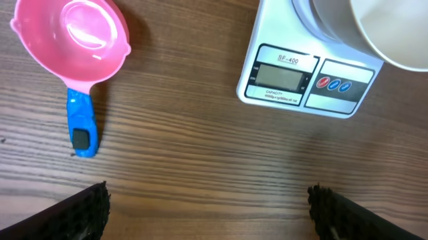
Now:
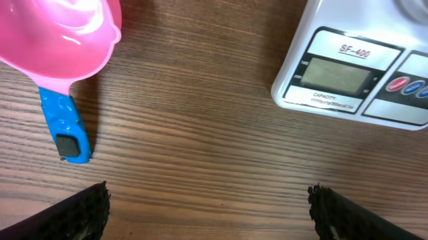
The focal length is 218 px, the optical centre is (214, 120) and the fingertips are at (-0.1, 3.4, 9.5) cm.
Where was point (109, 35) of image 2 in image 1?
[122, 50]
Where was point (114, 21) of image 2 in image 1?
[126, 40]
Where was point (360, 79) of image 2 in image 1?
[297, 79]
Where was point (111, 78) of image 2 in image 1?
[117, 86]
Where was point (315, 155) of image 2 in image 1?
[277, 144]
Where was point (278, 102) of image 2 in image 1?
[241, 98]
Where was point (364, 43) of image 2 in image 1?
[293, 54]
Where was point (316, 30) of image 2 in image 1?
[260, 45]
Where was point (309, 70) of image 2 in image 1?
[260, 73]
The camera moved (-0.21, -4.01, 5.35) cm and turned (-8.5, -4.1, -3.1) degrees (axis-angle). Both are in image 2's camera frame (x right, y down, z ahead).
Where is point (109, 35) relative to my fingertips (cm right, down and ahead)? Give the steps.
In image 1: (122, 50)
Lens distortion: small
Without the rotation = (122, 50) rotated by (8.5, 4.1, 3.1) degrees = (140, 10)
Disparity in x = 140 - 109 = 31 px
Pixels from centre = 140 - 214 = -74 px
Depth = (focal length * move right - pixels from centre * move ahead) / disparity = (218 * (-0.21) - (-74) * 5.35) / 31 = (-45.78 - (-395.9)) / 31 = 350.12 / 31 = 11.3 cm
Right of the camera = (x - centre x) * depth / focal length = (109 - 214) * 11.3 / 218 = -5.4 cm
Down from the camera = (y - centre y) * depth / focal length = (35 - 120) * 11.3 / 218 = -4.4 cm
Offset = (right, down, depth) - fingertips = (-5.4, -4.4, 11.3) - (-0.1, 3.4, 9.5) = (-5.3, -7.8, 1.8) cm
Is that point where the fingertips would close? no
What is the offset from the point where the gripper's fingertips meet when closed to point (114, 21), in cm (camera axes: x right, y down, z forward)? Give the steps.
In image 1: (126, 40)
Lens distortion: small
Without the rotation = (126, 40) rotated by (8.5, 4.1, 3.1) degrees = (144, -1)
Disparity in x = 144 - 114 = 30 px
Pixels from centre = 144 - 214 = -70 px
Depth = (focal length * move right - pixels from centre * move ahead) / disparity = (218 * (-0.21) - (-70) * 5.35) / 30 = (-45.78 - (-374.5)) / 30 = 328.72 / 30 = 11.0 cm
Right of the camera = (x - centre x) * depth / focal length = (114 - 214) * 11.0 / 218 = -5.0 cm
Down from the camera = (y - centre y) * depth / focal length = (21 - 120) * 11.0 / 218 = -5.0 cm
Offset = (right, down, depth) - fingertips = (-5.0, -5.0, 11.0) - (-0.1, 3.4, 9.5) = (-4.9, -8.4, 1.5) cm
Is that point where the fingertips would close? no
